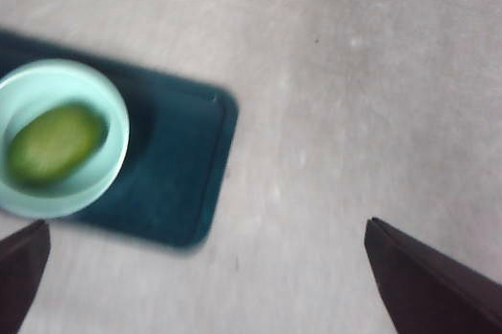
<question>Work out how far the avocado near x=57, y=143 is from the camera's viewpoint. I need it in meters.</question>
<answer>Somewhere near 0.345 m.</answer>
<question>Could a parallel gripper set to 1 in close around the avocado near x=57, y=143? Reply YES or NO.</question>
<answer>NO</answer>
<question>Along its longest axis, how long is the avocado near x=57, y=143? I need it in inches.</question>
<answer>Around 3.2 in long.</answer>
